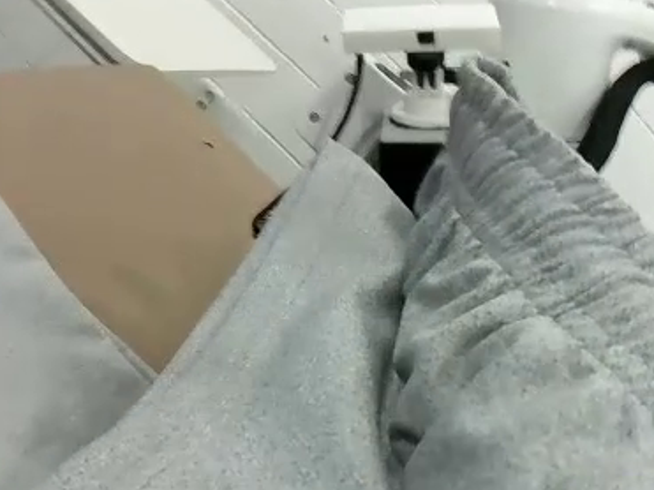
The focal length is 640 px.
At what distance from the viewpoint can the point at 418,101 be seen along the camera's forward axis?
309 mm

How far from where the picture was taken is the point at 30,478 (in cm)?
26.4

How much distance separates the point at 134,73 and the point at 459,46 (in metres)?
0.50

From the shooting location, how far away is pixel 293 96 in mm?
1672

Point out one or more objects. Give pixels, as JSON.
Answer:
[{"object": "bunched waistband", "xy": [644, 311]}]

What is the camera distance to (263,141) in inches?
68.34

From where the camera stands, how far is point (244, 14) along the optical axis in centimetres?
163.6

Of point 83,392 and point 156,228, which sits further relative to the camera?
point 156,228

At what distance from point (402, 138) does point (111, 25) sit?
61.3 cm

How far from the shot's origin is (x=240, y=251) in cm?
57.6

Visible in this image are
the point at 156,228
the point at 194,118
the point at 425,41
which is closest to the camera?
the point at 425,41

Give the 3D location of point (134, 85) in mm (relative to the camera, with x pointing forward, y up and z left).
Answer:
(664, 178, 208)

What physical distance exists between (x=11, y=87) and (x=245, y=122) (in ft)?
4.11

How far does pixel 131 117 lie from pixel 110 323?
288 mm

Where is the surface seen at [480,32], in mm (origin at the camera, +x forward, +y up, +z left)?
(290, 103, -74)

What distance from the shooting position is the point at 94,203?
46.1 centimetres

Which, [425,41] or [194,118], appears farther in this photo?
[194,118]

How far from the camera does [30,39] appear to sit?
5.701 feet
